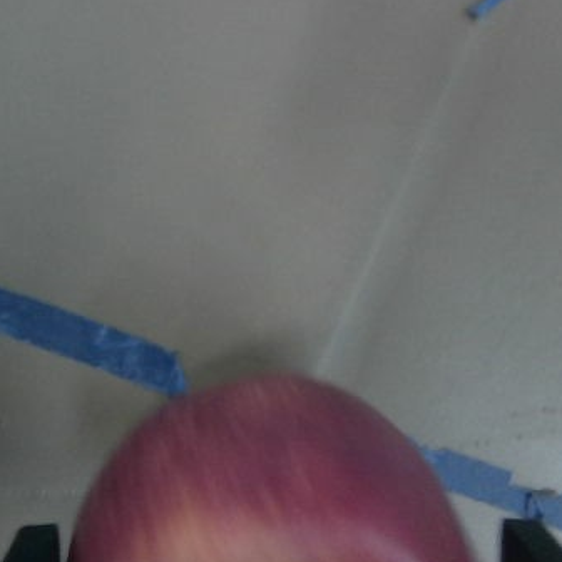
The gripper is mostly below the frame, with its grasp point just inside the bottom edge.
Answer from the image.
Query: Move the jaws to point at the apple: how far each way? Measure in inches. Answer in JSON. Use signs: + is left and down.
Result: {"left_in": 0.2, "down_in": -0.8}
